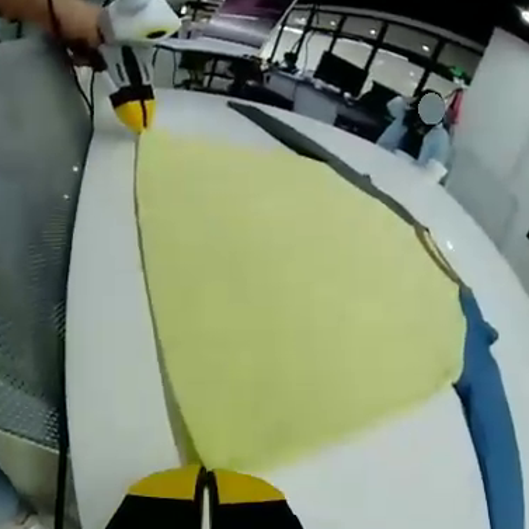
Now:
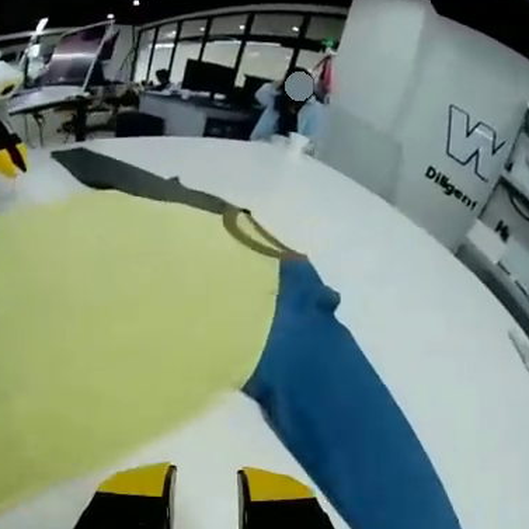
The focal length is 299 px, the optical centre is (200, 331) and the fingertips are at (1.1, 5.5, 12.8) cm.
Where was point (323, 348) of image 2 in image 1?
[487, 373]
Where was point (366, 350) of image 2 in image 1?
[504, 386]
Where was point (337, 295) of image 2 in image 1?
[495, 332]
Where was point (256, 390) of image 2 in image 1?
[462, 389]
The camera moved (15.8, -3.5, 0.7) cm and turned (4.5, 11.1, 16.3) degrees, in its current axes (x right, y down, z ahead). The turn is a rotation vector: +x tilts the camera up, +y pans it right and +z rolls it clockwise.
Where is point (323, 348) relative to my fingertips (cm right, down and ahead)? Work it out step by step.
Same point in image 1: (487, 373)
Lens distortion: too large to triangulate
Depth by eye ≈ 25.8 cm
Right of the camera ≈ 11.3 cm
Down from the camera ≈ 1.6 cm
Offset = (right, down, depth) - fingertips = (11.3, 1.6, 25.8) - (1.1, 5.5, 12.8) = (10.2, -3.9, 13.0) cm
Between the fingers? no
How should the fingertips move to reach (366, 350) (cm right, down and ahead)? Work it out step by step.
Same point in image 1: (504, 386)
Lens distortion: too large to triangulate
Depth by eye ≈ 27.3 cm
Right of the camera ≈ 17.1 cm
Down from the camera ≈ 2.0 cm
Offset = (right, down, depth) - fingertips = (17.1, 2.0, 27.3) - (1.1, 5.5, 12.8) = (16.0, -3.5, 14.5) cm
Between the fingers? no
